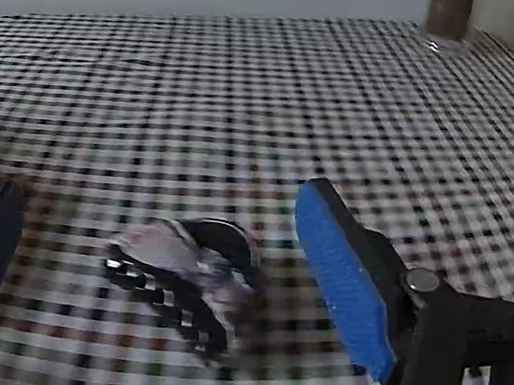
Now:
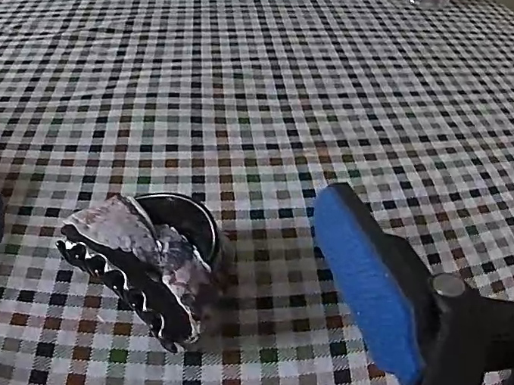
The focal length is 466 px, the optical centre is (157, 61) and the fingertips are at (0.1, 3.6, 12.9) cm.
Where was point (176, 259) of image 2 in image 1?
[216, 280]
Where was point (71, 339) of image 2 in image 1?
[109, 352]
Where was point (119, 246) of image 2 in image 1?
[162, 265]
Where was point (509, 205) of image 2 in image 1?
out of view
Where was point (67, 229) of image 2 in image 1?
[111, 248]
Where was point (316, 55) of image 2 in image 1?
[343, 98]
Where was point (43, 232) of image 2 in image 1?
[82, 251]
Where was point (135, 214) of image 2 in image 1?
[177, 236]
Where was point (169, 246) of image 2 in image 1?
[210, 268]
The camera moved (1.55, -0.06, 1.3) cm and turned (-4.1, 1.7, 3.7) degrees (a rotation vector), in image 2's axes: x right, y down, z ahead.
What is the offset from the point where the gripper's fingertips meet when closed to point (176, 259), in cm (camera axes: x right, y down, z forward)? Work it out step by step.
Match in image 1: (216, 280)
Lens distortion: too large to triangulate
Depth ≈ 14.7 cm
Right of the camera ≈ 0.6 cm
Down from the camera ≈ 6.7 cm
From the fingertips = (right, down, depth) - fingertips = (0.6, 6.7, 14.7) - (0.1, 3.6, 12.9) = (0.5, 3.1, 1.8) cm
Between the fingers? no
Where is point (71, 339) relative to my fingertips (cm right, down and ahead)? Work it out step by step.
Match in image 1: (109, 352)
Lens distortion: too large to triangulate
Depth ≈ 14.9 cm
Right of the camera ≈ -3.2 cm
Down from the camera ≈ 10.4 cm
From the fingertips = (right, down, depth) - fingertips = (-3.2, 10.4, 14.9) - (0.1, 3.6, 12.9) = (-3.3, 6.8, 2.0) cm
Between the fingers? no
